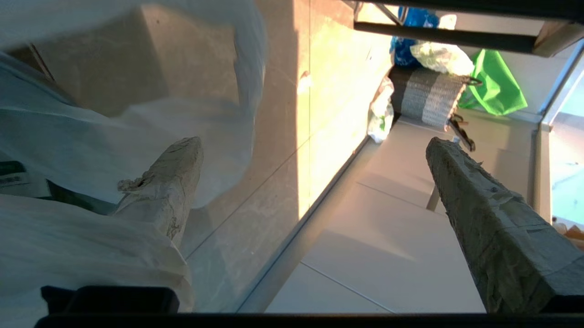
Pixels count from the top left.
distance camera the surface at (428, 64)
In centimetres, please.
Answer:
154.3 centimetres
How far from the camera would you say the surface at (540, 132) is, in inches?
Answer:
63.2 inches
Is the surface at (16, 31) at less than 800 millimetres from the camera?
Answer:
Yes
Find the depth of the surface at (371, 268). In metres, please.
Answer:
1.066 metres
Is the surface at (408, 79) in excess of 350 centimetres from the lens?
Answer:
No
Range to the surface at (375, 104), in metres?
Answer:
1.549 metres
